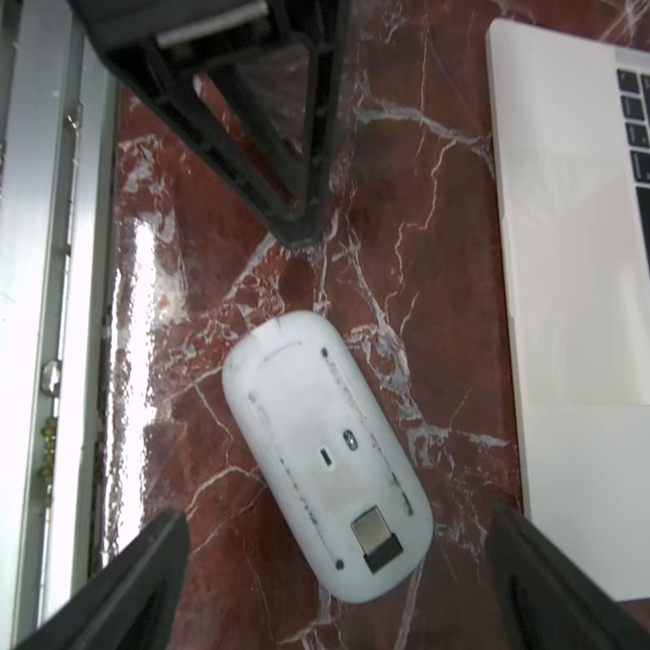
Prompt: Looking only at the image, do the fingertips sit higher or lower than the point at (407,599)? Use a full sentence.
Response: In the image, the fingertips appear higher than the point at (407,599).

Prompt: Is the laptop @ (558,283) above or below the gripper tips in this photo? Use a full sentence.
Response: The laptop @ (558,283) appears above the gripper tips in the photo.

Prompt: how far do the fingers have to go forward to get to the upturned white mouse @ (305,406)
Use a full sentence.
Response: The fingertips would come level with the upturned white mouse after a forward move of 53 mm.

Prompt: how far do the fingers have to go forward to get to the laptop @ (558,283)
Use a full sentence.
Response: The fingertips would come level with the laptop after a forward move of 126 mm.

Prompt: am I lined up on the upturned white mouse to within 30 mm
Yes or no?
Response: yes

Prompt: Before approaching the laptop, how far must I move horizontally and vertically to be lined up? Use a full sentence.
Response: To point right at the laptop, I need to shift 120 mm to the right and 15 mm up.

